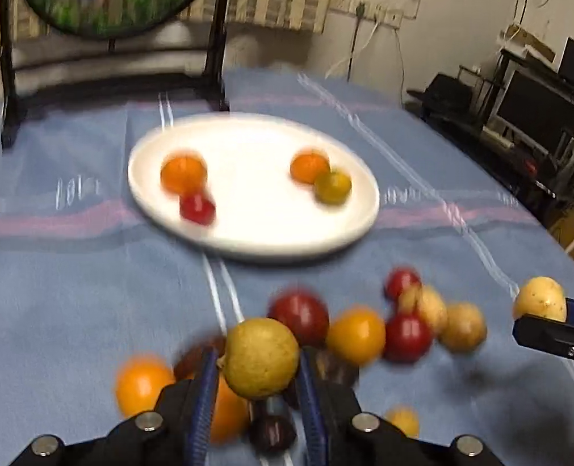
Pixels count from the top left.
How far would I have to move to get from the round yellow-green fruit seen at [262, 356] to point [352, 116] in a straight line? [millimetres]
565 mm.
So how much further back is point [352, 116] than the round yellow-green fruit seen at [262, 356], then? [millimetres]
491 mm.
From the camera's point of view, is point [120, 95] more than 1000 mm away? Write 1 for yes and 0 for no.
0
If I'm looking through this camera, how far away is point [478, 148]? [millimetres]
1130 mm.
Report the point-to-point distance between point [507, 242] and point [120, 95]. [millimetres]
609 mm.
